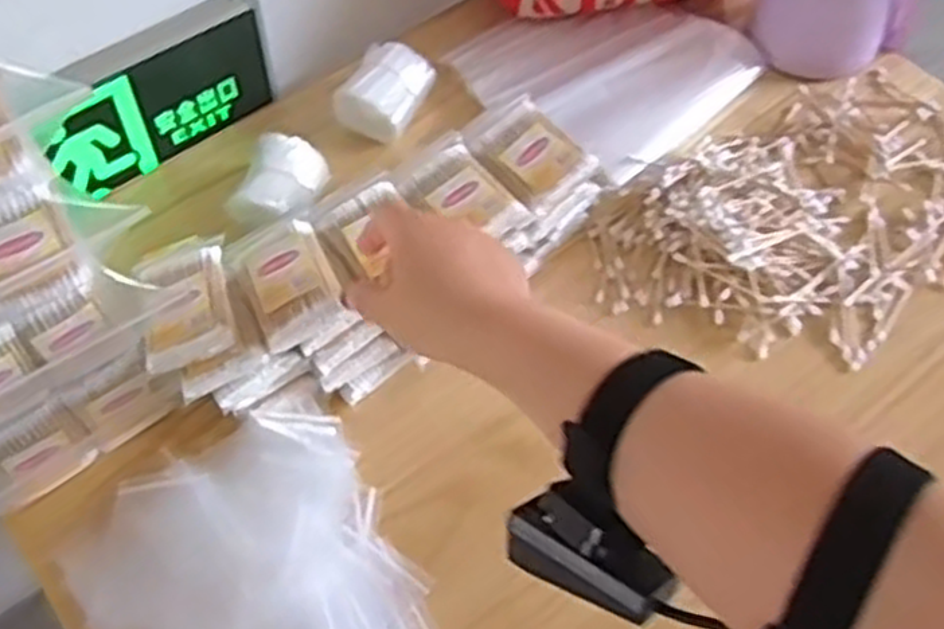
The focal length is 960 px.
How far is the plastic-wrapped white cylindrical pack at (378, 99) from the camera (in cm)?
78.0
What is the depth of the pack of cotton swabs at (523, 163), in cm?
66.3
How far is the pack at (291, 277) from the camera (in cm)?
61.3
